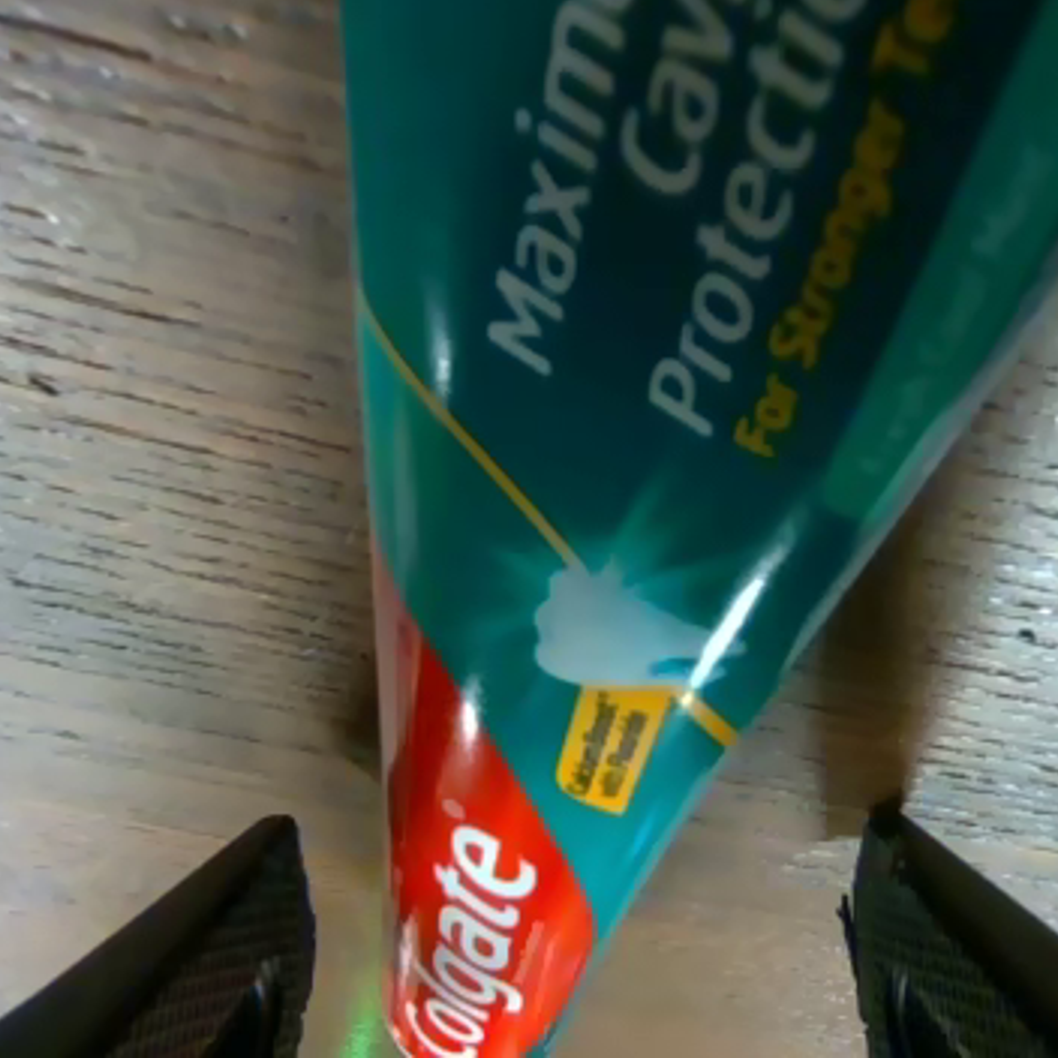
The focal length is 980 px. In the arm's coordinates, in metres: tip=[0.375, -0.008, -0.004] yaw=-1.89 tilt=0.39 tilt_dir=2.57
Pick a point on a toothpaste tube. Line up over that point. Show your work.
Toothpaste tube: pixel (737, 187)
Spot straight below the gripper: (586, 806)
Offset right in the picture ≈ 0.006 m
Offset up in the picture ≈ 0.076 m
Picture right, in the arm's axes = (cos(yaw), sin(yaw)) = (cos(-1.89), sin(-1.89)) = (-0.314, -0.949)
Picture up, in the arm's axes = (-sin(yaw), cos(yaw)) = (0.949, -0.314)
Move = offset right * picture right + offset up * picture up = 0.006 * (-0.314, -0.949) + 0.076 * (0.949, -0.314) = (0.070, -0.030) m
Target = tip + move = (0.375, -0.008) + (0.070, -0.030) = (0.445, -0.038) m
Distance to move = sqrt(0.070^2 + (-0.030)^2) = 0.076 m
Lined up before moving (within 0.02 m)? 0.076 >= 0.02, so no
